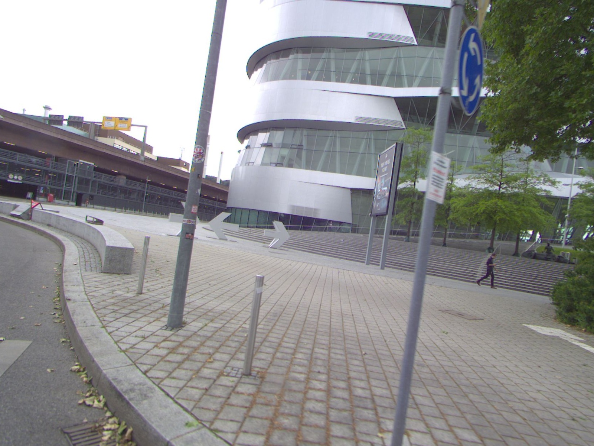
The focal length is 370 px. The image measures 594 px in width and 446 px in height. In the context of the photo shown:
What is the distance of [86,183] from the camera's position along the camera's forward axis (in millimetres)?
70012

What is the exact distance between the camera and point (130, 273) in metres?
7.36

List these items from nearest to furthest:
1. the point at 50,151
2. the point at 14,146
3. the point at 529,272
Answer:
1. the point at 529,272
2. the point at 14,146
3. the point at 50,151

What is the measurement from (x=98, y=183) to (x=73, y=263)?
7039 cm

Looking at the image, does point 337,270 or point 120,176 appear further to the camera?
point 120,176

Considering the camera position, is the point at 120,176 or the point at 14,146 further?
the point at 120,176

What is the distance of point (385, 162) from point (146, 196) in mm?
70897

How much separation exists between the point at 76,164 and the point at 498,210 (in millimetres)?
64895

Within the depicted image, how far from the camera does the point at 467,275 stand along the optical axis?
22.3 meters

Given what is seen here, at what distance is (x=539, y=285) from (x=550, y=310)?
11.6m

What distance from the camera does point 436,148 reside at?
2.40 meters

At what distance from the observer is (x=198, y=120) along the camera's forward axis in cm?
446

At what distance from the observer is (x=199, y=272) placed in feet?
29.7

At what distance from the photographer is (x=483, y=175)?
32.3 m

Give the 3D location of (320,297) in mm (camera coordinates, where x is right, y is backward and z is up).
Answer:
(534, -7978, -1575)

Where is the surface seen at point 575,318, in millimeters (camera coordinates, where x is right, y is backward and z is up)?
(7047, -8954, -2320)

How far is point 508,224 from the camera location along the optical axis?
3332 cm

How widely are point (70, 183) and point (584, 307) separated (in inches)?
2844

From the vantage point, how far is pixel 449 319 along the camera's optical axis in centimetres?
762

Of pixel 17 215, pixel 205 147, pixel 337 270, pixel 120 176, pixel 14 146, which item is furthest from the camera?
pixel 120 176

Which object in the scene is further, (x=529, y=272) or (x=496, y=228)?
(x=496, y=228)

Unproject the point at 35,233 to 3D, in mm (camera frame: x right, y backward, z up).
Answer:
(-9493, -13668, -367)

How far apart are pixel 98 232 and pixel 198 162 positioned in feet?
23.4
